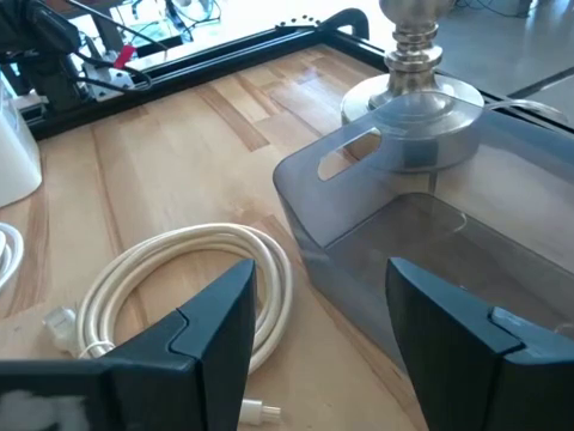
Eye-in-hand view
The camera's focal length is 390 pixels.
Depth of the point at <278, 291> from the viewer, in m?
0.257 meters
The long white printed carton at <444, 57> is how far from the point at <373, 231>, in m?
not in frame
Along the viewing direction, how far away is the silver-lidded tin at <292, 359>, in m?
silver-lidded tin not found
Which sits in front relative to the camera, the point at <189, 74> or the point at <453, 211>?
the point at <453, 211>
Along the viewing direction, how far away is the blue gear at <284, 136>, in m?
not in frame
